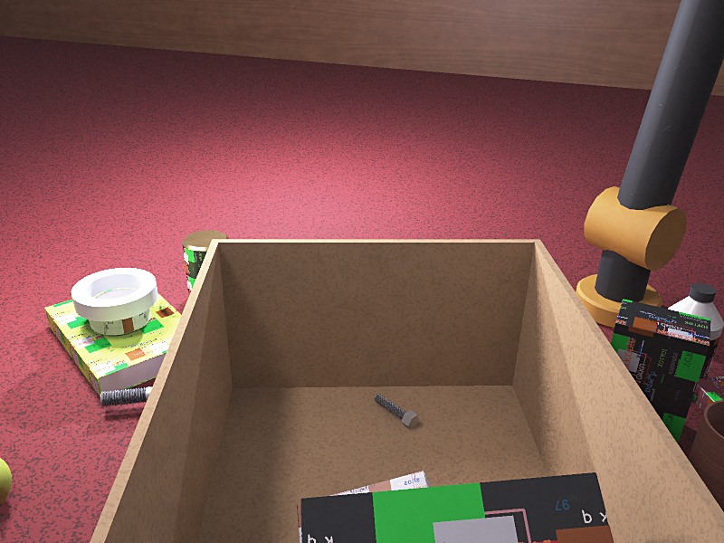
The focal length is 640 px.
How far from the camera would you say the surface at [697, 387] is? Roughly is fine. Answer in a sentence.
The depth is 85 centimeters.

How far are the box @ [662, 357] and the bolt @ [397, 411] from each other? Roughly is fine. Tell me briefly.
Estimated: 32 centimeters.

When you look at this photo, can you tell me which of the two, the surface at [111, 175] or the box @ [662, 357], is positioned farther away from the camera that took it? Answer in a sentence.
My answer is the surface at [111, 175].

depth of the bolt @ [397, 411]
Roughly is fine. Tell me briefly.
Depth: 81 centimeters.

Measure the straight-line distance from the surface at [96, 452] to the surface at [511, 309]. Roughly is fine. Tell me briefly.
~54 centimeters

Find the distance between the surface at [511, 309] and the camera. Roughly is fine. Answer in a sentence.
It's roughly 82 centimeters from the lens.

